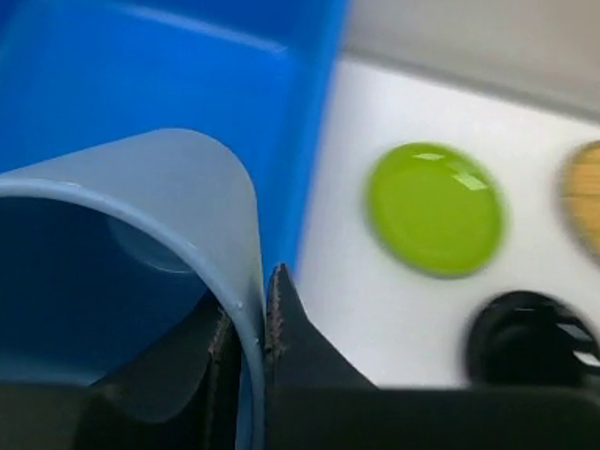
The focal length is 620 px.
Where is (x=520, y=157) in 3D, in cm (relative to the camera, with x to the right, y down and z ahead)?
(24.8, -7.6, 69.6)

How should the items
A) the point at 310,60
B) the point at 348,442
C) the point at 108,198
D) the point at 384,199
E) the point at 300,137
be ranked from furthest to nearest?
the point at 384,199 → the point at 310,60 → the point at 300,137 → the point at 108,198 → the point at 348,442

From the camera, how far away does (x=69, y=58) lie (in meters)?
0.640

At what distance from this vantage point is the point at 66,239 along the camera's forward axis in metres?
0.182

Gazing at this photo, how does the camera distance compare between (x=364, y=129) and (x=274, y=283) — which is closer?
(x=274, y=283)

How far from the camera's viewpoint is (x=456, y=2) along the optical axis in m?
0.663

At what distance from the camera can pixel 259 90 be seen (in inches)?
26.26

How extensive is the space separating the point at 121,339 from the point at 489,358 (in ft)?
1.504

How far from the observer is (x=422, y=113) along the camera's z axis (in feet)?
2.290

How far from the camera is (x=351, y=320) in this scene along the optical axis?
1.876 ft

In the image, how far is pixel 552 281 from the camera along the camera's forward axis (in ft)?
2.066

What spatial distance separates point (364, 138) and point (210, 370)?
1.967 feet

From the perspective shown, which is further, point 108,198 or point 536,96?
point 536,96

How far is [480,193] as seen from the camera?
0.652 meters

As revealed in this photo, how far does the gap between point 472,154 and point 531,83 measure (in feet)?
0.482

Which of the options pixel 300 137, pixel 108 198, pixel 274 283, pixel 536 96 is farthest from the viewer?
pixel 536 96

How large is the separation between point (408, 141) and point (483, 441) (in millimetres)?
660

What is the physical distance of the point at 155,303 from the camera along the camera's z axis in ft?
0.649

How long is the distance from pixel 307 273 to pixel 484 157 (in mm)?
253

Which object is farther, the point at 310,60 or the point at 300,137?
the point at 310,60

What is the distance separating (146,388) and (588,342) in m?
0.599

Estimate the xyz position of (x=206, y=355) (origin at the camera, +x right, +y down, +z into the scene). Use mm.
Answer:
(-14, 19, 89)

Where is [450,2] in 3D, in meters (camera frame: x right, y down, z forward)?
(0.164, -0.242, 0.664)
